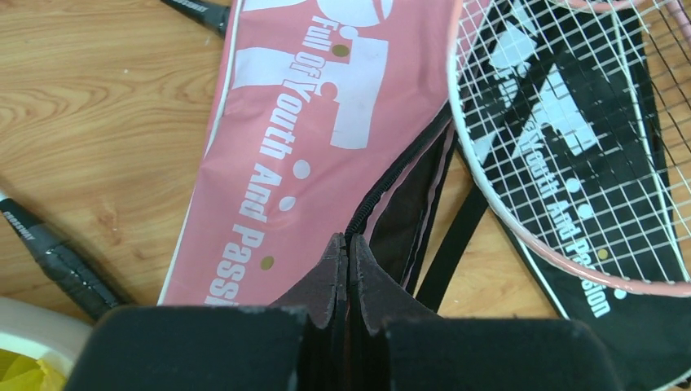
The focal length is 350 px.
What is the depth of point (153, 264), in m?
0.270
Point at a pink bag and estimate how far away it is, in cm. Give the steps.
Location: (327, 156)
Edge pixels: (205, 152), (451, 152)
Span in pixels = 451 - 205 = 246 px
Actual span ~ 18.5 cm
Distance from the camera = focal length * actual span / span in pixels = 350 * 18.5 / 246 = 26.3 cm
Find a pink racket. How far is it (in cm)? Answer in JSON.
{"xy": [569, 87], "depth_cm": 29.8}
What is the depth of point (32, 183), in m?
0.257
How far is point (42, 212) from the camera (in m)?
0.258
